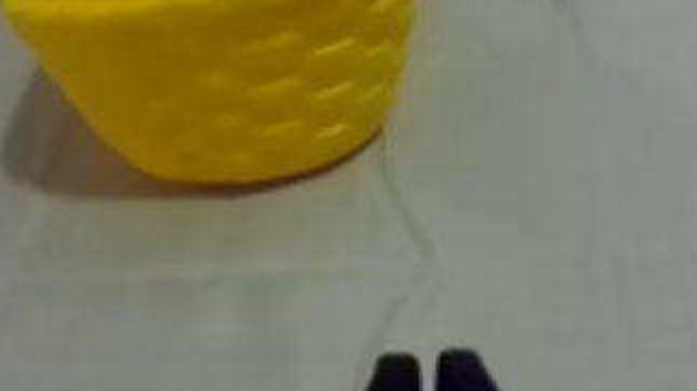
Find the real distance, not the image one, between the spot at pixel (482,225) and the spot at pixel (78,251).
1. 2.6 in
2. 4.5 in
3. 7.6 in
3
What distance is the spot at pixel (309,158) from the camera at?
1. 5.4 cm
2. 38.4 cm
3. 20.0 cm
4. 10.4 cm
2
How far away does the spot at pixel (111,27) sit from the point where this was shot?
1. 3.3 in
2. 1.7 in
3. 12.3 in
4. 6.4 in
3
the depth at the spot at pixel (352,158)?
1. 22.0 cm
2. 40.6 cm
2
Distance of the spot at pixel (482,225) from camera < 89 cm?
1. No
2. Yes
2
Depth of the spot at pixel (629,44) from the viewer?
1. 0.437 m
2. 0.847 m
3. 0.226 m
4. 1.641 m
1
